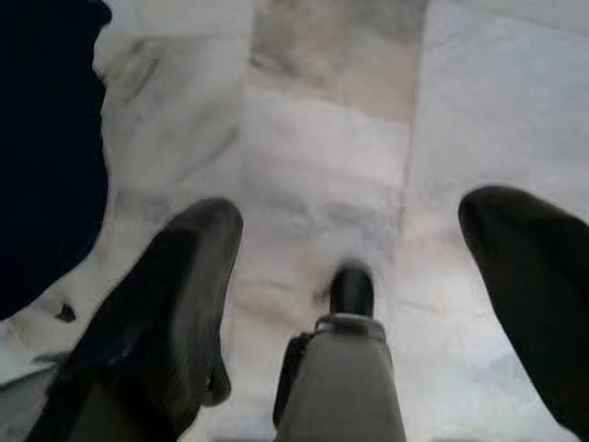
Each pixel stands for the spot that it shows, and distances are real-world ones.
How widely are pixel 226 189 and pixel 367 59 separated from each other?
1.056ft

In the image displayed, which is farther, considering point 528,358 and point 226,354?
point 226,354

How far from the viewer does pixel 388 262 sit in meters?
0.597

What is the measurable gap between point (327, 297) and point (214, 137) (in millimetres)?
338

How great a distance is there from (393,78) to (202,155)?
1.148ft

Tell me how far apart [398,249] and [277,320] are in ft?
0.761

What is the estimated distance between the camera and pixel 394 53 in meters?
0.607

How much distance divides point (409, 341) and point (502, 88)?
0.424m

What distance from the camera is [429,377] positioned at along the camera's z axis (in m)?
0.584

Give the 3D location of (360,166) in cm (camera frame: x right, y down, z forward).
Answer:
(10.3, -8.4, 60.9)

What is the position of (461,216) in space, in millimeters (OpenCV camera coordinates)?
(45, 0, 102)

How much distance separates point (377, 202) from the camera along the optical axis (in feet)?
1.979

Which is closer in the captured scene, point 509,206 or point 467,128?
point 509,206

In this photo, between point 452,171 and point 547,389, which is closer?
point 547,389

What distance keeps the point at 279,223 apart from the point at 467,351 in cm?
35.9

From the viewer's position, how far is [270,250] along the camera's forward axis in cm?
62.7

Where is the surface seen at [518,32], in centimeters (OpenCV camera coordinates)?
(34.7, -29.0, 58.1)

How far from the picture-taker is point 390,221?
1.965ft

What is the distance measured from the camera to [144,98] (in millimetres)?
682

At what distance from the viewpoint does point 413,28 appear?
1.984ft

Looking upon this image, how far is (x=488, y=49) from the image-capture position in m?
0.587
